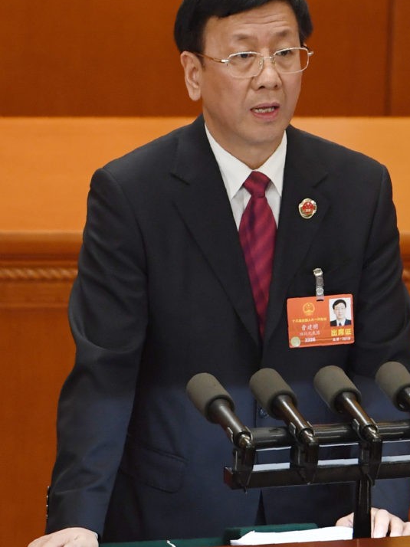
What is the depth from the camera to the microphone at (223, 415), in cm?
1248.2
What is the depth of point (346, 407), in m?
12.521
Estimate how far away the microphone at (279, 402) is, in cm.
1249.8
